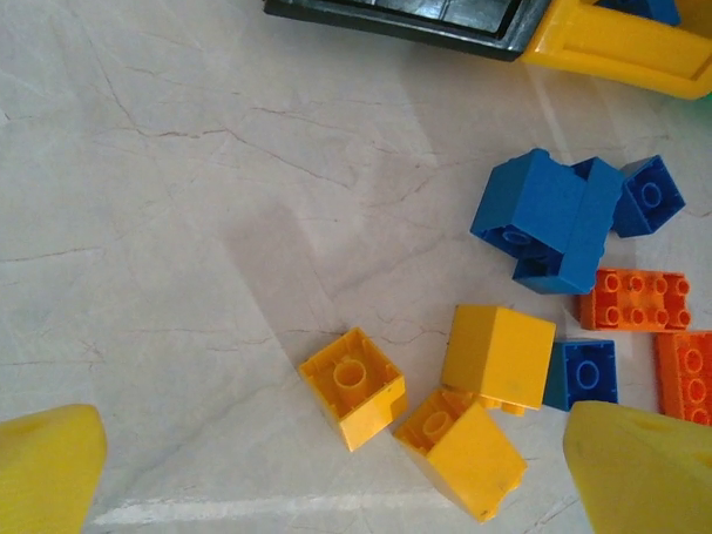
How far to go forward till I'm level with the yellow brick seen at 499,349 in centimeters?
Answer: 8.8 centimeters
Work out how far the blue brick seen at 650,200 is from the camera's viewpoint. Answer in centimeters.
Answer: 24.3 centimeters
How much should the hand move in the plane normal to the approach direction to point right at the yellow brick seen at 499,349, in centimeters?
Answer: 7.0 centimeters to the right and 4.8 centimeters down
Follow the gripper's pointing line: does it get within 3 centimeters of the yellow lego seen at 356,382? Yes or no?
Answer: no
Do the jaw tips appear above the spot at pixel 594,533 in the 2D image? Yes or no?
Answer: yes
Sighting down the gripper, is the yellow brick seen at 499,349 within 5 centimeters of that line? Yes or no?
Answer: no
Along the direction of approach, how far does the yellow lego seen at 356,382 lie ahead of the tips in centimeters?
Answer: 8.1 centimeters
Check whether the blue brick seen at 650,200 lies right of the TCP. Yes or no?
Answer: yes
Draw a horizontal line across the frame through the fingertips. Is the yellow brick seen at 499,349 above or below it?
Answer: above
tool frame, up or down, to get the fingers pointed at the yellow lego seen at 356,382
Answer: down
